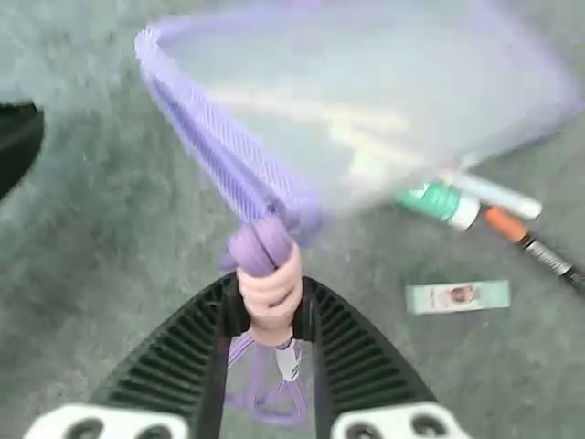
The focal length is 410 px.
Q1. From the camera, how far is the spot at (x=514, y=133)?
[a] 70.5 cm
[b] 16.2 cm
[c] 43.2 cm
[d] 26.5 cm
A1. [d]

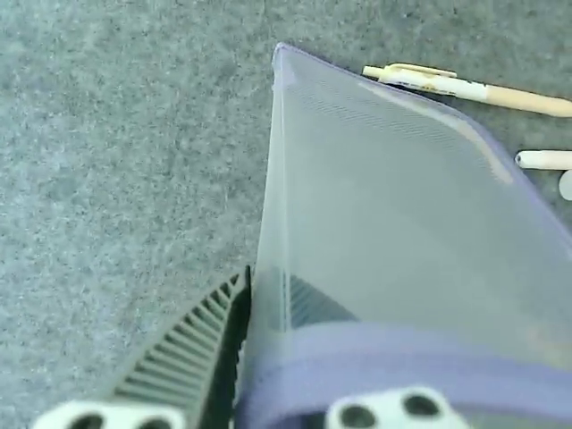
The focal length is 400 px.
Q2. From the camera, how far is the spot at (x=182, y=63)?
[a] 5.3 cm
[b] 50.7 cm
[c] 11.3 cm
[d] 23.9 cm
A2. [d]

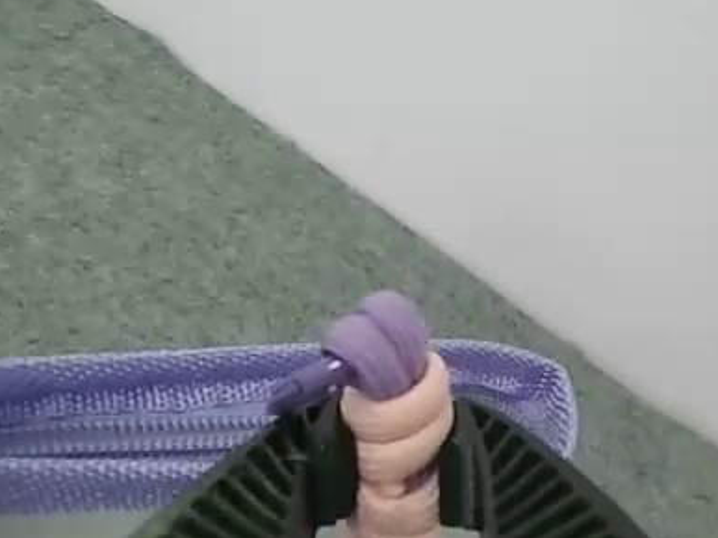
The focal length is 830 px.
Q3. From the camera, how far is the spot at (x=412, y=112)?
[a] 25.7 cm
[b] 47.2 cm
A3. [b]

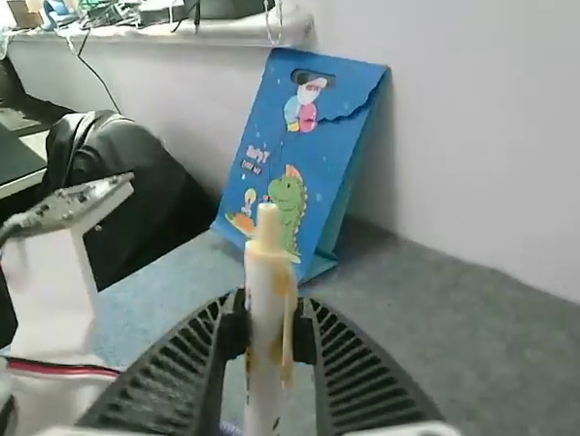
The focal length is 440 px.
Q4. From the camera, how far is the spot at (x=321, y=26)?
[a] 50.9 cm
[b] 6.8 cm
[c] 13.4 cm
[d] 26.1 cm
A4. [a]

